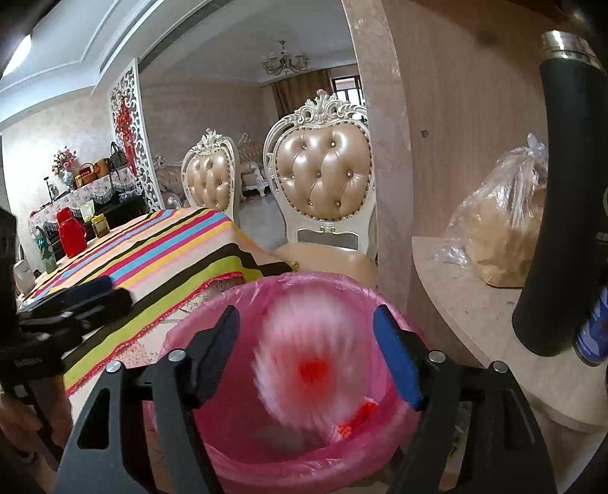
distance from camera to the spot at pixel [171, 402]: 5 cm.
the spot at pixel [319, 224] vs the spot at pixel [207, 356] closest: The spot at pixel [207, 356].
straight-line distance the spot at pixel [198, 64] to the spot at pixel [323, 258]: 388 cm.
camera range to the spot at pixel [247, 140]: 463 cm.
